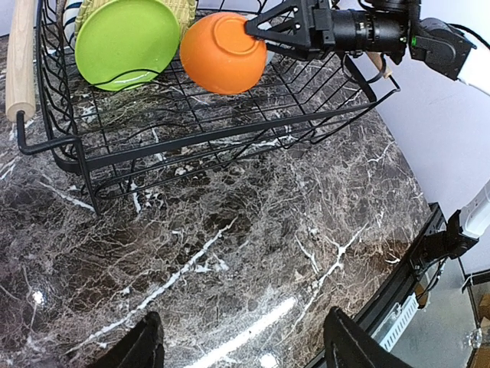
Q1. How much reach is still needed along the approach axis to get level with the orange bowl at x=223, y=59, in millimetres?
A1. 250 millimetres

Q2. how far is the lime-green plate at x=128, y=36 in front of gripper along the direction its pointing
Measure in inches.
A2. 11.2 inches

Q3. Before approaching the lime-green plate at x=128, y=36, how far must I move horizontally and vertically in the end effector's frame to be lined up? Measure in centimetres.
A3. 15.2 centimetres to the left, 15.0 centimetres up

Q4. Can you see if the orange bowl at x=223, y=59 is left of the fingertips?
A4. yes

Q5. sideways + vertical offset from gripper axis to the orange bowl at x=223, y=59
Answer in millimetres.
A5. 21 millimetres to the left, 105 millimetres up

